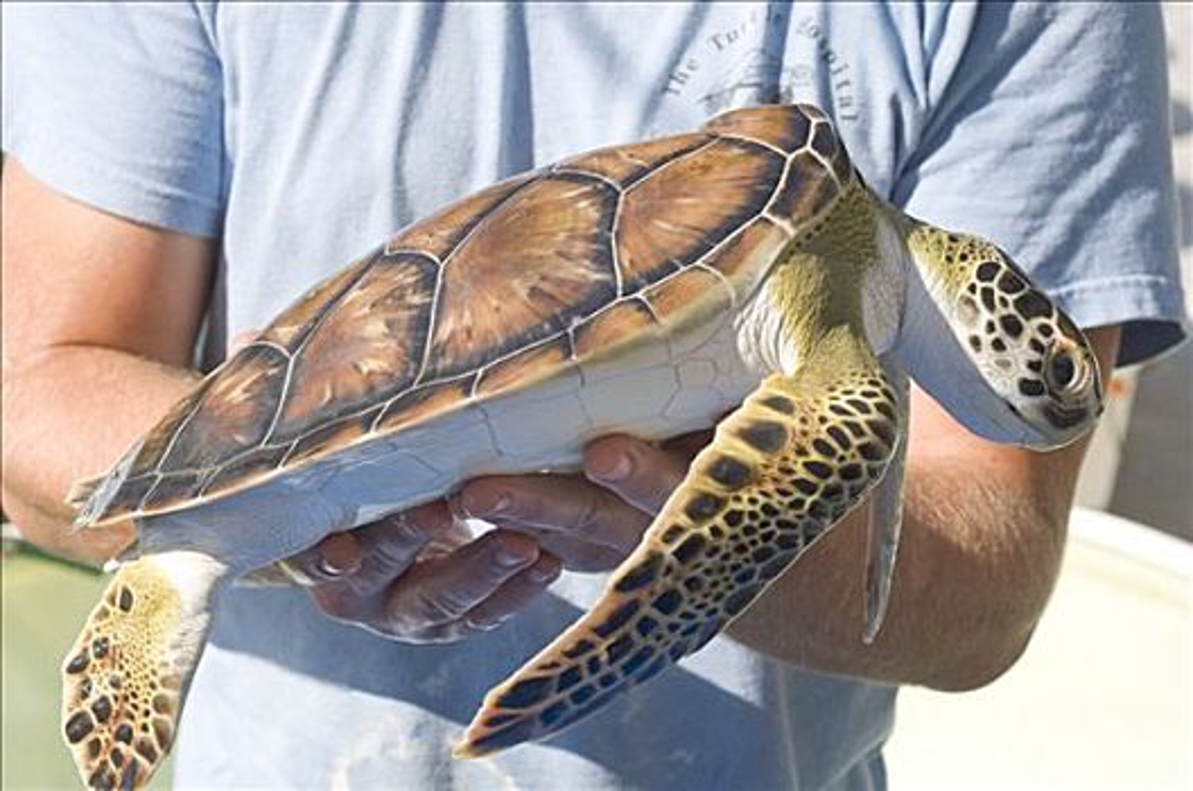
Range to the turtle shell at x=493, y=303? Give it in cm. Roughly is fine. 100cm
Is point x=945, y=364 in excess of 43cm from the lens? yes
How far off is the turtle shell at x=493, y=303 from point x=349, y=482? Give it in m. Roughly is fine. 0.08m
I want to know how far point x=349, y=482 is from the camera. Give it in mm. 1018mm
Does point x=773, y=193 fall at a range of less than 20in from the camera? no
